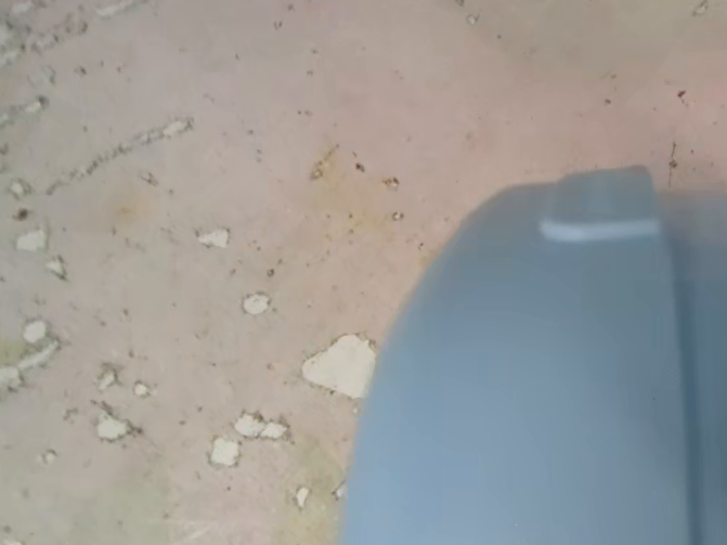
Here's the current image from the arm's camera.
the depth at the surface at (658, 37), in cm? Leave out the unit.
25
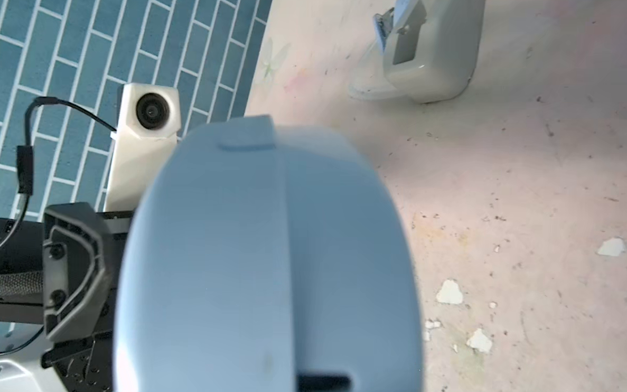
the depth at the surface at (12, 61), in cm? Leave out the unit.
49
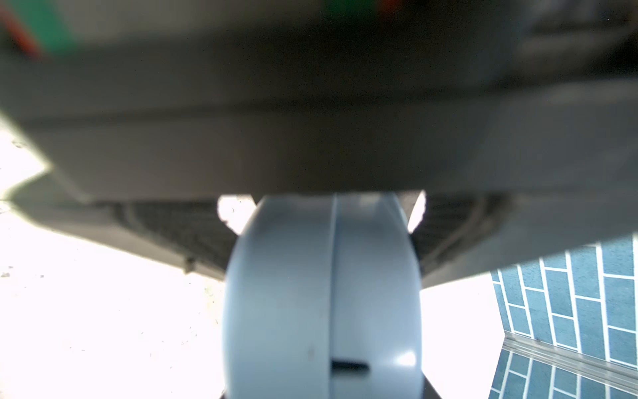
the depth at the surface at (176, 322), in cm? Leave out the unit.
15
